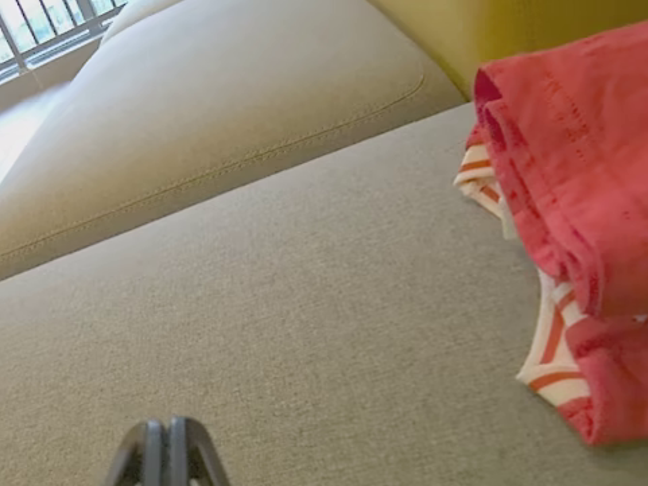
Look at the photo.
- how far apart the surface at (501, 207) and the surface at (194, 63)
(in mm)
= 727
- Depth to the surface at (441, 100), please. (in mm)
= 689
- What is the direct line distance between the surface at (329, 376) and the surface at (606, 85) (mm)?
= 132
